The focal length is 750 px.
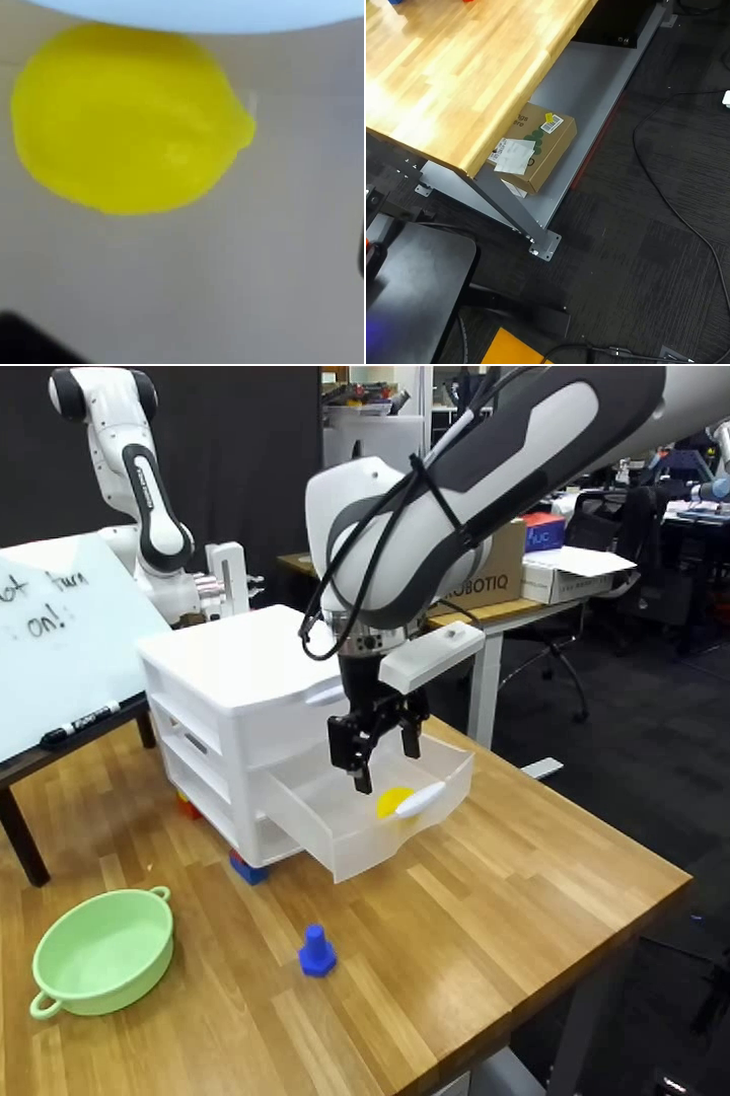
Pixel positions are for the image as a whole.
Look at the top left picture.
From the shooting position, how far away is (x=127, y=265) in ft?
0.812

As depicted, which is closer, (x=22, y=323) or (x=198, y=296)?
(x=22, y=323)

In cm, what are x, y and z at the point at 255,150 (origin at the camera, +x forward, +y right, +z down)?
(24.3, 2.2, -1.0)

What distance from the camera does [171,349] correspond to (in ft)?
0.851

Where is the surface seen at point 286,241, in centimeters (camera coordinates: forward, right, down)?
(25.5, 3.2, 1.8)

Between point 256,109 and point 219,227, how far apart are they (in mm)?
40

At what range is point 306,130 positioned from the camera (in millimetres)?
244

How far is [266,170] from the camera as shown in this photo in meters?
0.246

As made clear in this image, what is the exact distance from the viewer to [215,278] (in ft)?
0.833

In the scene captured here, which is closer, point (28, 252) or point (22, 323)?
point (22, 323)

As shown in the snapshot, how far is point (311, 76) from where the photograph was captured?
0.236m

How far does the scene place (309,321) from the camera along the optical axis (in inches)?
10.39

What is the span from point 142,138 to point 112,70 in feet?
0.066

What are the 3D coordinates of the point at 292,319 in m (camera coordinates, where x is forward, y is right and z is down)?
(0.263, 0.034, 0.044)

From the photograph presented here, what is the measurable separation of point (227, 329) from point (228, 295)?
12mm

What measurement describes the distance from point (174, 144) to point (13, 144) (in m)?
0.054

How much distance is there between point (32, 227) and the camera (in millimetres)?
239

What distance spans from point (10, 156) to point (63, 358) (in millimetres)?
146

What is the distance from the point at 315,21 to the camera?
0.529ft

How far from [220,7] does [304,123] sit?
0.306 feet
